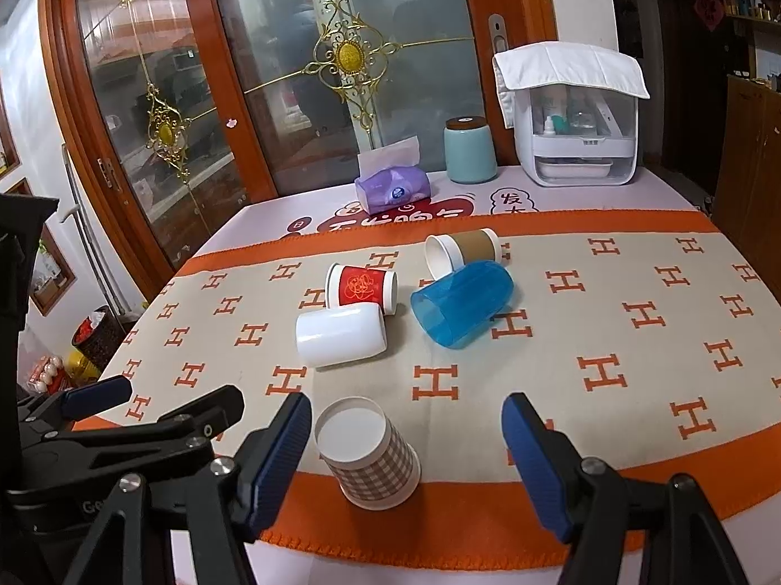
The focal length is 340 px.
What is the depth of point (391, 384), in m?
0.347
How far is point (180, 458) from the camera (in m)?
0.087
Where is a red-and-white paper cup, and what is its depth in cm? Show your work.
Location: (349, 284)
Opposite edges: (325, 284), (396, 293)
Apparent size = √((396 - 325)² + (293 - 284)²) = 72 px
True size ≈ 8.5 cm
Depth = focal length × true size / apparent size = 340 × 8.5 / 72 = 40.1 cm
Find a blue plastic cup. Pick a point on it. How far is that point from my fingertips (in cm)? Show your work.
Where the fingertips would meet: pixel (408, 401), depth ≈ 12.9 cm
Blue plastic cup: pixel (461, 302), depth ≈ 34.5 cm
Forward = object depth - fingertip depth = 34.5 - 12.9 = 21.6 cm
Right of the fingertips ≈ 5.6 cm
Down from the fingertips ≈ -4.2 cm
Distance = √(forward² + right² + down²) = √(21.6² + 5.6² + (-4.2)²) = 22.7 cm
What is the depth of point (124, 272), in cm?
113.5
